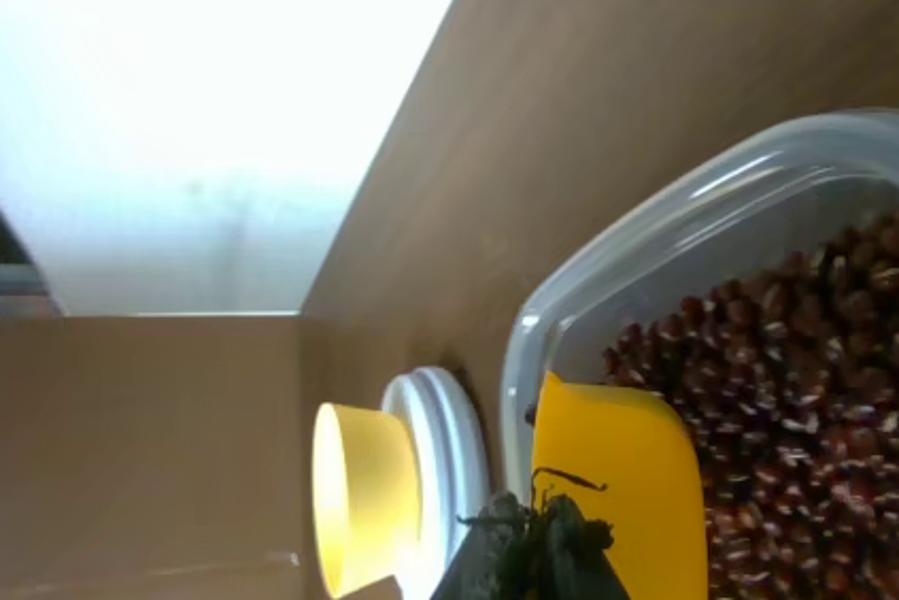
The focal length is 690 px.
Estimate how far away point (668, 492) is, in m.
0.119
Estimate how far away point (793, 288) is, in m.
0.150
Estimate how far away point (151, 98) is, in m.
0.582
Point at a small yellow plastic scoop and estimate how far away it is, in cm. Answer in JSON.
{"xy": [611, 439], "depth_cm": 12.3}
